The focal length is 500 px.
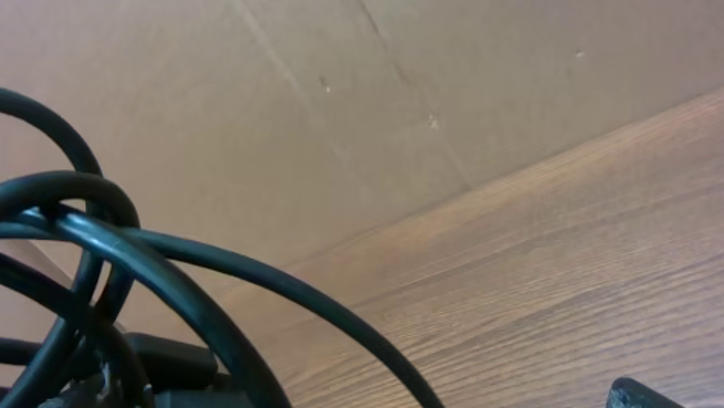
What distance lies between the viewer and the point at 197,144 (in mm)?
754

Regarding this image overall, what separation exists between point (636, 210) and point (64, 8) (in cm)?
74.8

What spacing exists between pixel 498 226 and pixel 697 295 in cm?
24.2

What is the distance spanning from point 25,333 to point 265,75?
0.731m

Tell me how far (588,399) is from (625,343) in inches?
2.17

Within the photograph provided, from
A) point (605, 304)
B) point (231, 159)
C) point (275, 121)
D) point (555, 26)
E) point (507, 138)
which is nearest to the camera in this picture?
point (605, 304)

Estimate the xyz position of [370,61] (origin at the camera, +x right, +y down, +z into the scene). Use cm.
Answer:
(1.1, -17.8, 62.9)

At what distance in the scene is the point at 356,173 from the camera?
0.724m

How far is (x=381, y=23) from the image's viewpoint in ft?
1.970

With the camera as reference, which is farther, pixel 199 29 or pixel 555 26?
pixel 199 29

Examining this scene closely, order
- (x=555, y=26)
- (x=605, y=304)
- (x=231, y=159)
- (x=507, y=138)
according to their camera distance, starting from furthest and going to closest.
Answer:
(x=231, y=159) → (x=507, y=138) → (x=555, y=26) → (x=605, y=304)

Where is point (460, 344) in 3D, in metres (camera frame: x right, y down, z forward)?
(0.096, 0.136, 0.474)

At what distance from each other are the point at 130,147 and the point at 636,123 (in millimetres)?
721

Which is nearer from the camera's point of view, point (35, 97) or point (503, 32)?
point (503, 32)

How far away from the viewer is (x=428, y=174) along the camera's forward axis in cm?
69.9

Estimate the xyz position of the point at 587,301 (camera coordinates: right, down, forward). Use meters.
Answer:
(0.198, 0.086, 0.427)

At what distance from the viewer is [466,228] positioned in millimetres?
625

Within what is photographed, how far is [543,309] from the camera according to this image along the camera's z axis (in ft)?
1.468

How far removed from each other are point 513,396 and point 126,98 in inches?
25.90

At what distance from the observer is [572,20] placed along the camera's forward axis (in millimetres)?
553

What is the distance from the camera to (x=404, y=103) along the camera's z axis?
64.9 centimetres

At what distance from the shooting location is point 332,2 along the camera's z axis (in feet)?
1.965

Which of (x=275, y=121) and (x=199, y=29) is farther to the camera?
(x=275, y=121)
